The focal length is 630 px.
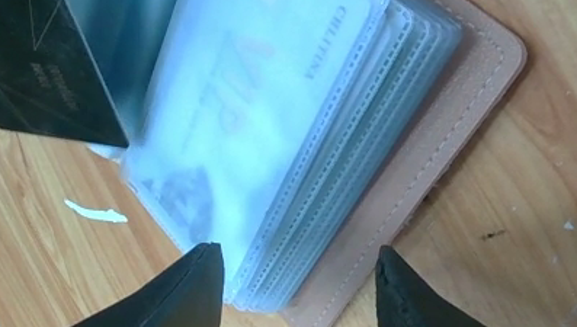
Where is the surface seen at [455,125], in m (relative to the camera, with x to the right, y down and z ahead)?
(0.037, -0.008, 0.136)

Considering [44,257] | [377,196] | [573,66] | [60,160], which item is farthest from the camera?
[44,257]

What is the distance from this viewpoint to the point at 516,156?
13.6 cm

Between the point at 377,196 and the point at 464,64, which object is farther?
the point at 377,196

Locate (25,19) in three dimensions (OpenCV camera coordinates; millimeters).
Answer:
(-67, -37, 164)

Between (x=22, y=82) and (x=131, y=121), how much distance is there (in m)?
0.031

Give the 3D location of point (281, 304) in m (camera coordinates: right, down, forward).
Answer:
(-0.002, 0.039, 0.174)

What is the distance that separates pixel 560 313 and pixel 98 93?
129mm

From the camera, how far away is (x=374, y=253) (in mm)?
161

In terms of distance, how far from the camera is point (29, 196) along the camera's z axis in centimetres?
25.2

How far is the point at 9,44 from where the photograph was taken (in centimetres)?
17.1

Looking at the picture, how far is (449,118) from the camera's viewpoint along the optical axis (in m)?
0.137

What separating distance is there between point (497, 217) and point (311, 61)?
0.055 meters

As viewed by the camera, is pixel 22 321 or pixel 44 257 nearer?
pixel 44 257

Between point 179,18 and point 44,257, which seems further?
point 44,257

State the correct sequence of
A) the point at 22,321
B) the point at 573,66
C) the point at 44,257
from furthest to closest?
the point at 22,321, the point at 44,257, the point at 573,66

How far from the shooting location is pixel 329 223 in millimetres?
155

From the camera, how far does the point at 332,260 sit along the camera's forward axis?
16.7cm

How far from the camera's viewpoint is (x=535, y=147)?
5.22 inches

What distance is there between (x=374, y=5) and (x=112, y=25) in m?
0.086

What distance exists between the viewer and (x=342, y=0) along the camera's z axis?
129mm

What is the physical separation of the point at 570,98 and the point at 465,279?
0.166 feet
